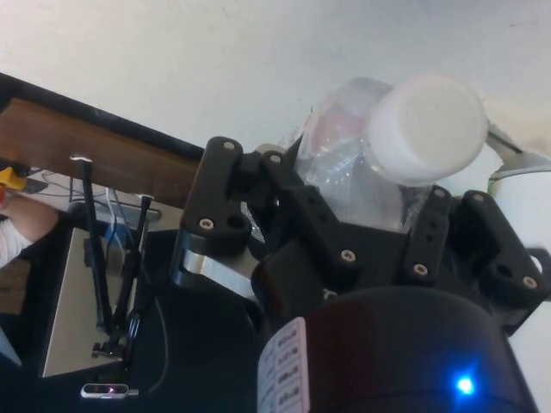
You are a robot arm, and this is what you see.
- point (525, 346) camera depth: 56.4 cm.
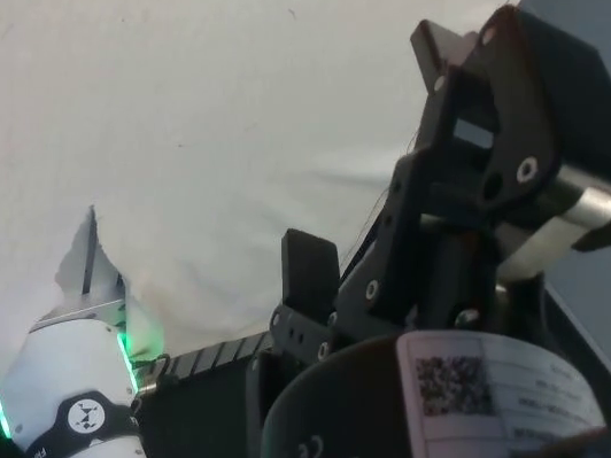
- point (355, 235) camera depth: 101.0 cm.
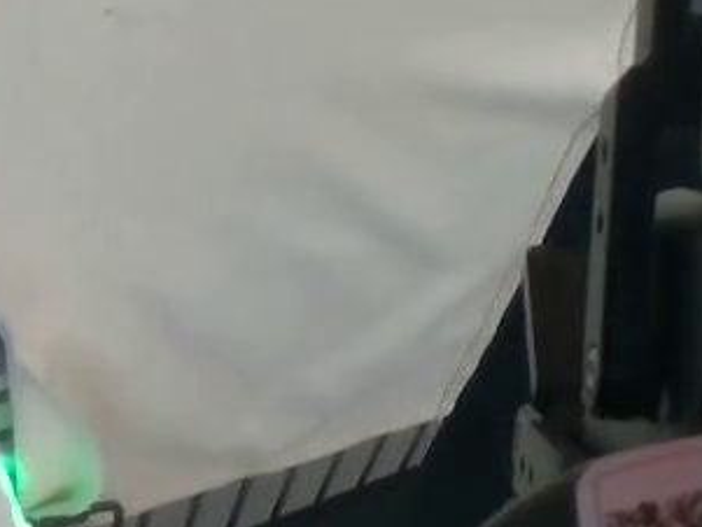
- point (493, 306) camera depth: 101.4 cm.
